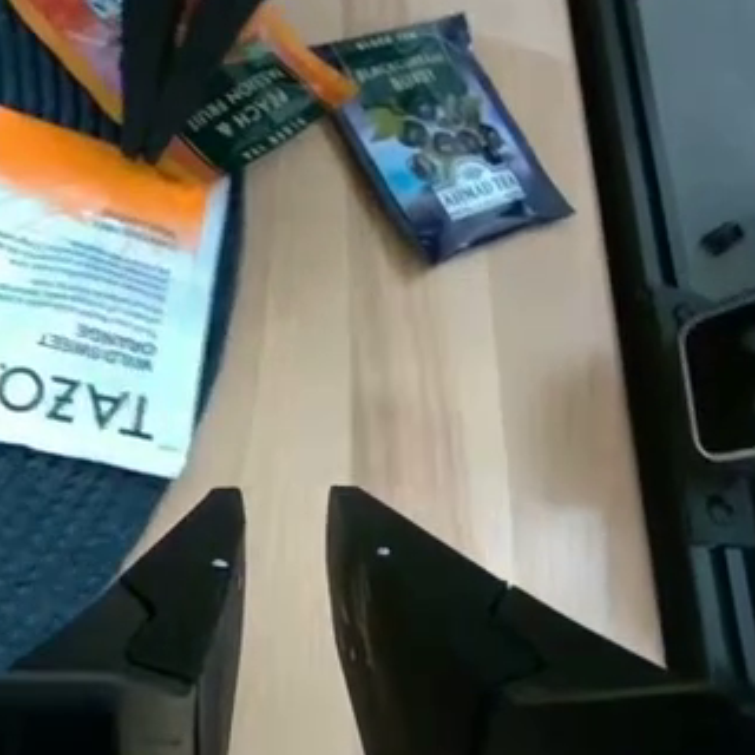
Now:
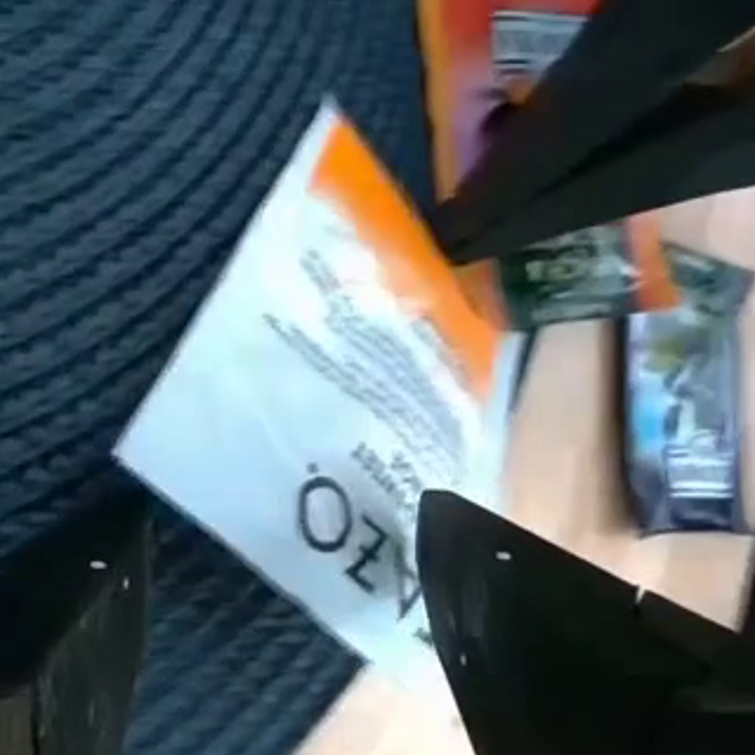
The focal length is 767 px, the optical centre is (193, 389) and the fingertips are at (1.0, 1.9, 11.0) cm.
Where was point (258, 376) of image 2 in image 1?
out of view
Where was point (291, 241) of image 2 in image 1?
out of view
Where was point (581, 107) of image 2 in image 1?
[145, 5]
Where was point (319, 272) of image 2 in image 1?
out of view
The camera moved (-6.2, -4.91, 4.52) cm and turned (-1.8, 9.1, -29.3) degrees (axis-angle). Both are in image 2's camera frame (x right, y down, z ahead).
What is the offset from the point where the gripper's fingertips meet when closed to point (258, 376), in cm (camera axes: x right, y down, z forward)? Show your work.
Same point in image 1: out of view, so can't triangulate
Depth by eye ≈ 11.9 cm
Right of the camera = (x − centre x) × depth / focal length = (258 − 193) × 11.9 / 767 = 1.0 cm
Down from the camera = (y − centre y) × depth / focal length = (376 − 389) × 11.9 / 767 = -0.2 cm
Offset = (right, down, depth) − fingertips = (1.0, -0.2, 11.9) − (1.0, 1.9, 11.0) = (0.0, -2.1, 0.9) cm
If I closed now, would that point be between the fingertips? no
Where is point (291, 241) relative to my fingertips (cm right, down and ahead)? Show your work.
Same point in image 1: out of view, so can't triangulate
Depth by eye ≈ 12.5 cm
Right of the camera = (x − centre x) × depth / focal length = (291 − 193) × 12.5 / 767 = 1.6 cm
Down from the camera = (y − centre y) × depth / focal length = (241 − 389) × 12.5 / 767 = -2.4 cm
Offset = (right, down, depth) − fingertips = (1.6, -2.4, 12.5) − (1.0, 1.9, 11.0) = (0.6, -4.3, 1.5) cm
If I closed now, would that point be between the fingertips? no
